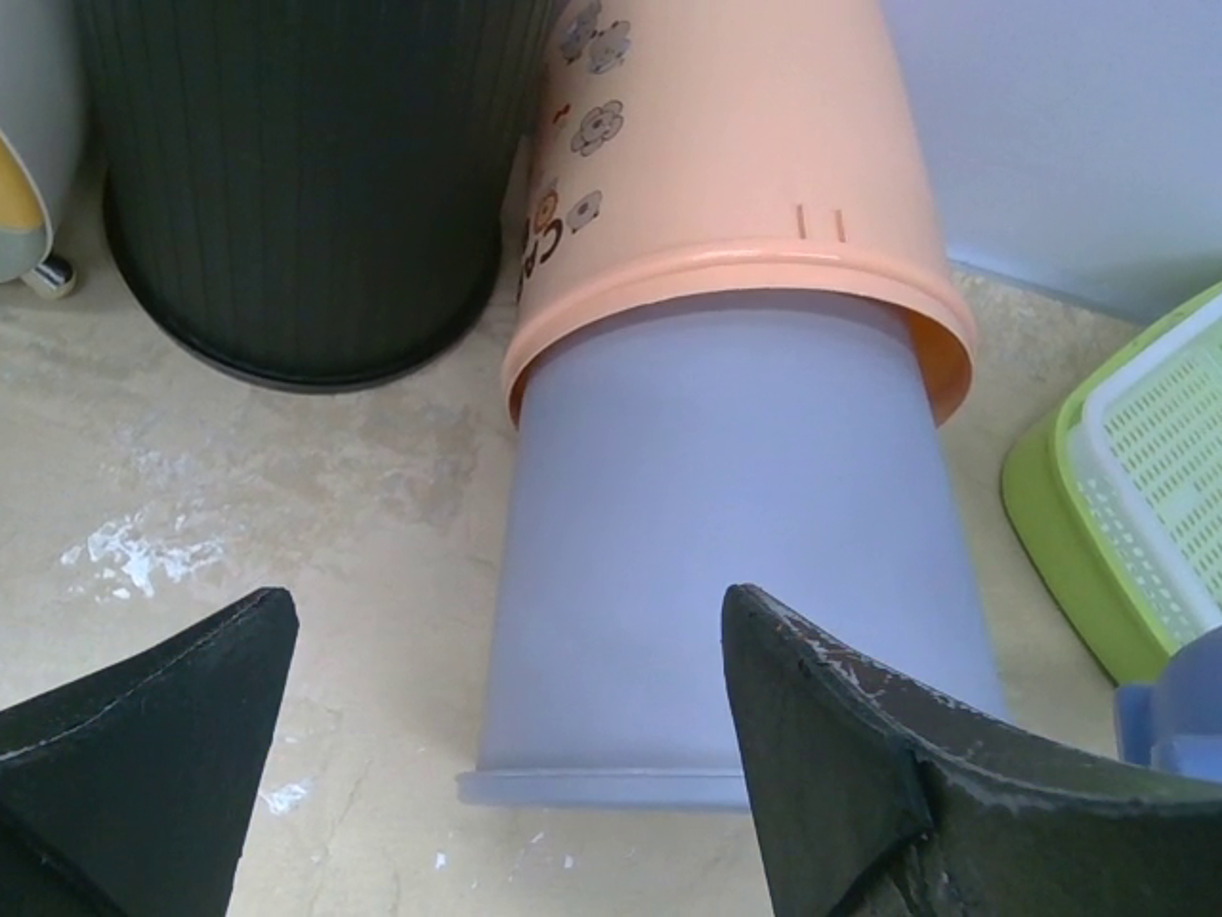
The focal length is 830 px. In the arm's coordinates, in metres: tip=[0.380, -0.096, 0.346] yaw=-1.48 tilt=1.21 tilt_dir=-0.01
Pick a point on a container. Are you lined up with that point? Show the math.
Container: at (728, 444)
Where the gripper would land if lowered straight down: (362, 714)
Offset right in the image ~ 0.112 m
Offset up in the image ~ 0.089 m
Image right, in the arm's axes = (cos(yaw), sin(yaw)) = (cos(-1.48), sin(-1.48)) = (0.091, -0.996)
Image up, in the arm's axes = (-sin(yaw), cos(yaw)) = (0.996, 0.091)
Move = offset right * image right + offset up * image up = 0.112 * (0.091, -0.996) + 0.089 * (0.996, 0.091) = (0.099, -0.103) m
Goal = tip + move = (0.380, -0.096) + (0.099, -0.103) = (0.479, -0.199) m
Distance to move = sqrt(0.099**2 + (-0.103)**2) = 0.143 m
Lined up (within 0.02 m)? 0.143 >= 0.02, so no
